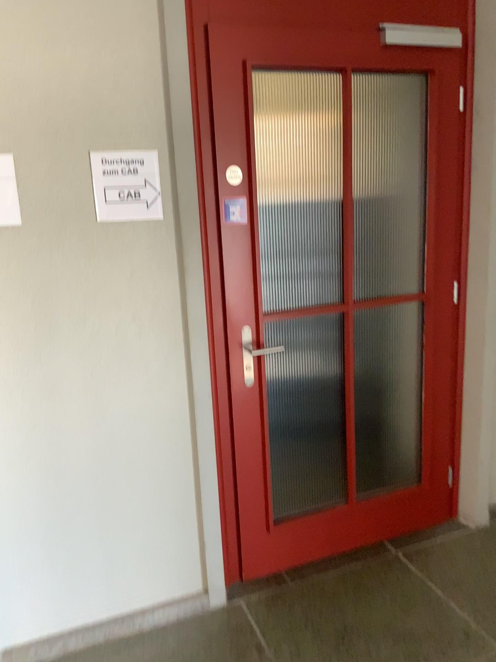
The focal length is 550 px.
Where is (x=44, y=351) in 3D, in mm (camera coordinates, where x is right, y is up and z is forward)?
(-656, -90, 1777)

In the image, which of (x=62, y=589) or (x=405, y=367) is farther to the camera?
(x=405, y=367)

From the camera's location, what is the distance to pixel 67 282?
1.76 meters

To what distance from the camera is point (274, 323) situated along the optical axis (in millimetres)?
2127

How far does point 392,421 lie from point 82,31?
6.87 feet

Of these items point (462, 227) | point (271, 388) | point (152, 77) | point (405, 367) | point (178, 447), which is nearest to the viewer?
point (152, 77)

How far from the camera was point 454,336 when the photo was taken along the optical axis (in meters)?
2.44

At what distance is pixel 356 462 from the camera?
7.80 feet

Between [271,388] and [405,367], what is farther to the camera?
[405,367]

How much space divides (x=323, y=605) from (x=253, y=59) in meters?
2.02

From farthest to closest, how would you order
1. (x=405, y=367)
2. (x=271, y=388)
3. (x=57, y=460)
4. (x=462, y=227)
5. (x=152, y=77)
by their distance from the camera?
1. (x=405, y=367)
2. (x=462, y=227)
3. (x=271, y=388)
4. (x=57, y=460)
5. (x=152, y=77)

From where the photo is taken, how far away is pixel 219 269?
2025mm

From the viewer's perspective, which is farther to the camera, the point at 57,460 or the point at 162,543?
the point at 162,543

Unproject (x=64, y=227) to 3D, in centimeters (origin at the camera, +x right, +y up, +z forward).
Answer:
(-57, 30, 173)

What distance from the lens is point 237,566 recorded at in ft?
7.44

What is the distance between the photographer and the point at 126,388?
6.25 feet

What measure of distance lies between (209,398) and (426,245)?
119 centimetres

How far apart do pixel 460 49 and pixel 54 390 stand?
1979 millimetres

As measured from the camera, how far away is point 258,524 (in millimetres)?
2256

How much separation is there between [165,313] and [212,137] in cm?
63

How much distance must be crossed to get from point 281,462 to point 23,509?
3.24 feet

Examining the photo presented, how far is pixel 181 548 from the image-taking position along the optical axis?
2.10 meters

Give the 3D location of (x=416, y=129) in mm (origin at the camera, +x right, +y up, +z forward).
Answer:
(699, 803, 2273)
